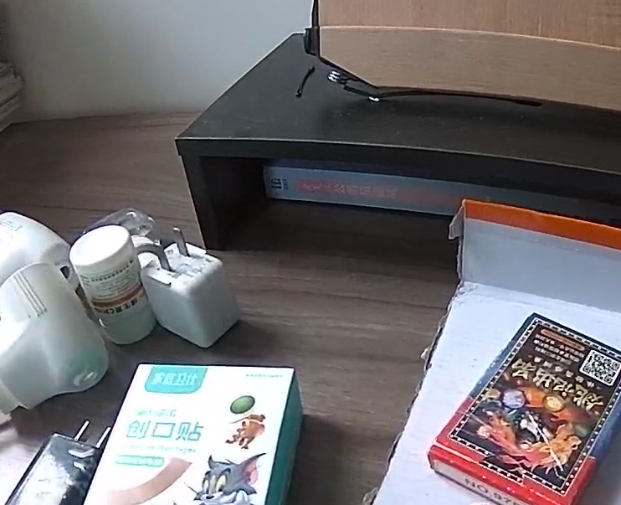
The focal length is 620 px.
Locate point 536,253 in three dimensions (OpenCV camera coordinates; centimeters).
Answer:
(11.1, -0.2, 29.5)

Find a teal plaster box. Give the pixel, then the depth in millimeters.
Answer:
[191, 483], 207 millimeters

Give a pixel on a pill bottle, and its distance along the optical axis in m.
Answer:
[111, 286], 0.293 m

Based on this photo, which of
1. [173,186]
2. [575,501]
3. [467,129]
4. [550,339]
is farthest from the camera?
[173,186]

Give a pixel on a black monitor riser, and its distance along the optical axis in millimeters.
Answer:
(484,152), 287 millimeters

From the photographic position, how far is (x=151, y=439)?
22.5cm

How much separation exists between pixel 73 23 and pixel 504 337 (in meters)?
0.51

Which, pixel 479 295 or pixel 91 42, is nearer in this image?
pixel 479 295

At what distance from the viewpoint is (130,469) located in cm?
21.4

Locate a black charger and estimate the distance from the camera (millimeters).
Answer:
[48, 492], 220 millimeters

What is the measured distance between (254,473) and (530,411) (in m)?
0.11

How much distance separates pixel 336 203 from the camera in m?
0.40

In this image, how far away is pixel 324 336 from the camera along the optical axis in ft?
1.00

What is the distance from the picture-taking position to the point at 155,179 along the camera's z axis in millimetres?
465

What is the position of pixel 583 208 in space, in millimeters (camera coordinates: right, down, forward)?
(144, -28, 310)

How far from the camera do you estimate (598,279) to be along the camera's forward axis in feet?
0.94

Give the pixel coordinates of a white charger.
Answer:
[191, 295]

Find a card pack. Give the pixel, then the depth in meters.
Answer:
(538,425), 0.220 meters

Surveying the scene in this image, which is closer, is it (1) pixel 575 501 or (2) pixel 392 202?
(1) pixel 575 501

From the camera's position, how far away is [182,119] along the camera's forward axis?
557 millimetres

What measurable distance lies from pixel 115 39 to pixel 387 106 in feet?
1.13

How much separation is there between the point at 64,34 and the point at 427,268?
454 millimetres

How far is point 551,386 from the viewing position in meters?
0.23
